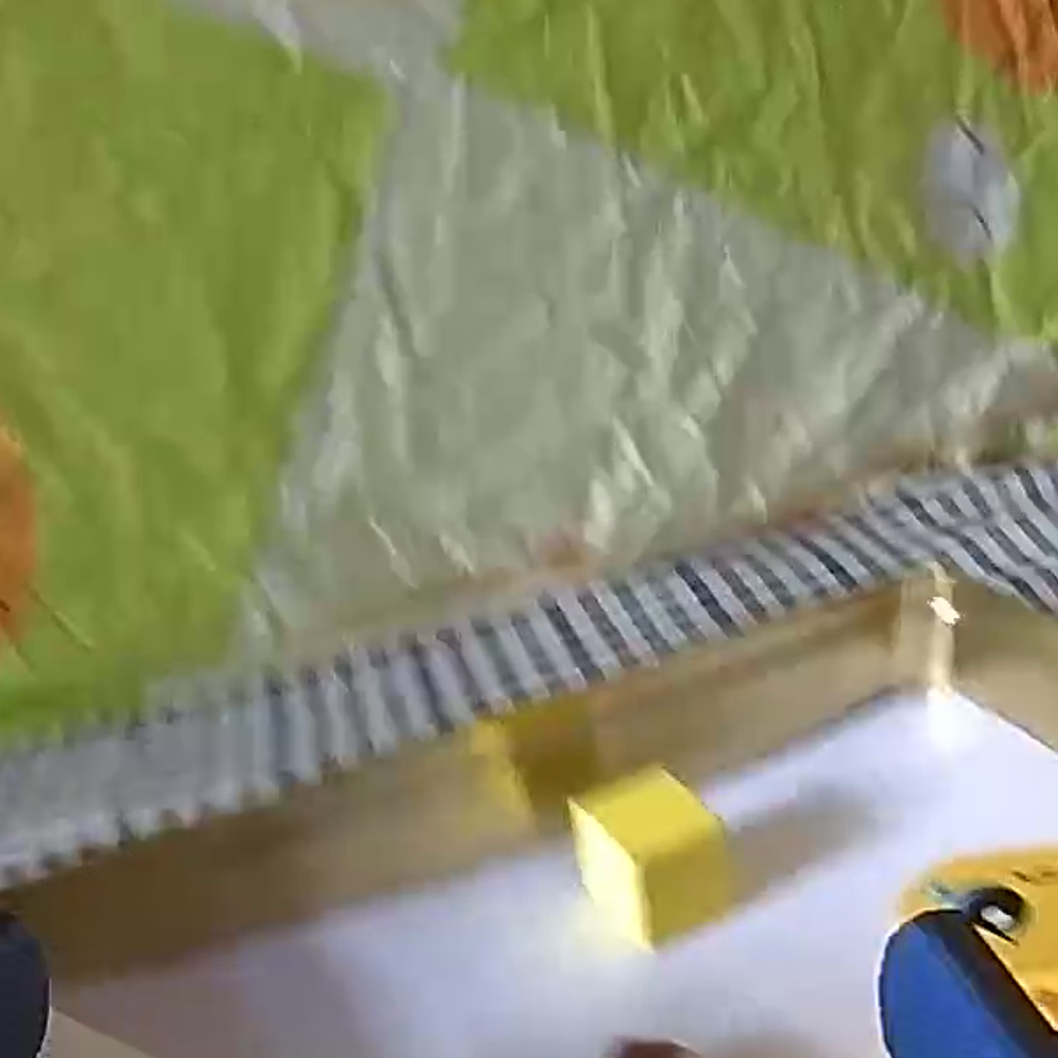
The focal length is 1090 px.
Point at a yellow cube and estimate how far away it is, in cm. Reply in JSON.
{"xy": [647, 843], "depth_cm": 23.9}
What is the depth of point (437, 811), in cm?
27.3
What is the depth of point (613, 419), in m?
0.417
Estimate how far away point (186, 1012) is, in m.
0.245
